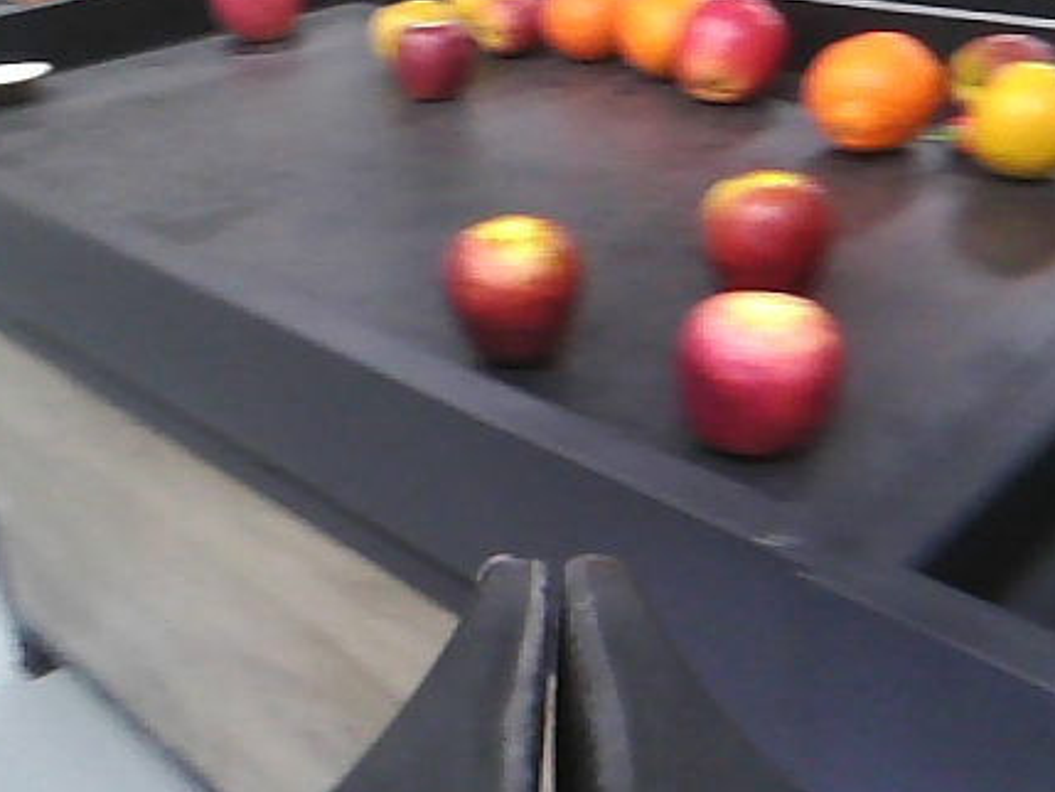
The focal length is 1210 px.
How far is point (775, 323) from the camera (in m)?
0.574
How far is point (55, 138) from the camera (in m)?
1.135
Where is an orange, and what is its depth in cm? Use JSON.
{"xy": [871, 89], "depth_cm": 92.9}
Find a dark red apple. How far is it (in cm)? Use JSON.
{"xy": [736, 33], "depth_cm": 106.9}
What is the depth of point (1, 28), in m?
1.311
